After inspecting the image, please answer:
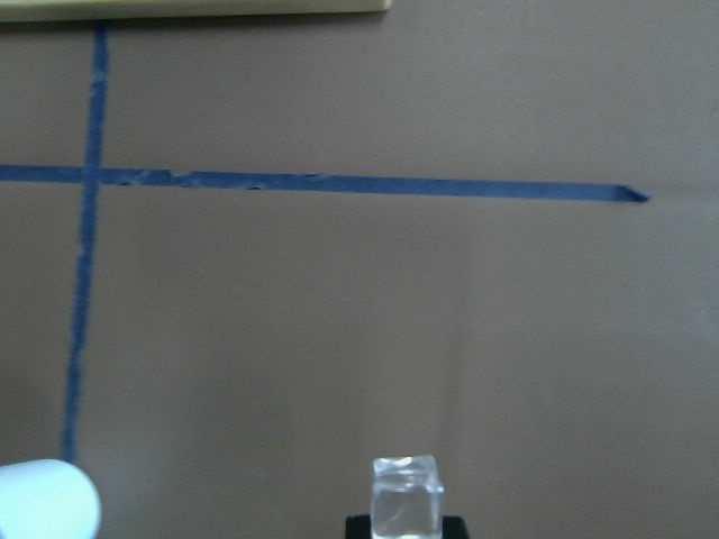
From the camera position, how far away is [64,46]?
1.040 ft

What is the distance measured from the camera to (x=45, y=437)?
293 millimetres

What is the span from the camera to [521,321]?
11.48 inches

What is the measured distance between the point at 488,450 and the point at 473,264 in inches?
4.06

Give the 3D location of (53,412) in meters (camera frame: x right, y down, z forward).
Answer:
(-0.175, 0.082, 0.294)

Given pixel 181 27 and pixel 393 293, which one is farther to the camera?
pixel 181 27

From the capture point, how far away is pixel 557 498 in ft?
0.922

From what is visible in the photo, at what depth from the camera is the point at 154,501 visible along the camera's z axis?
28.7 cm

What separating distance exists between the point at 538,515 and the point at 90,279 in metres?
0.284

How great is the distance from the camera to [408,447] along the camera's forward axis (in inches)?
11.27

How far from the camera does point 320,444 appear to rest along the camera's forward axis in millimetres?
288

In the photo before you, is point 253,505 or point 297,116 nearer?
point 253,505

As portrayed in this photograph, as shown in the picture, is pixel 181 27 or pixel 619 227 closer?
pixel 619 227

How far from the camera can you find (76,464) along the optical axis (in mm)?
291

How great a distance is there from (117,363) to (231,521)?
10.9cm

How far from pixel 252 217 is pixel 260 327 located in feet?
0.210

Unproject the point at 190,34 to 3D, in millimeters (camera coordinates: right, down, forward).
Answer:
(-104, -142, 315)

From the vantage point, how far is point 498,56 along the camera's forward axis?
30.7 cm

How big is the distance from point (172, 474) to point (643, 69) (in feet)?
1.169

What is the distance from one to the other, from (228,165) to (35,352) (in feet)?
0.506

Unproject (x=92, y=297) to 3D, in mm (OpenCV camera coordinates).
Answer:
(-155, 17, 300)
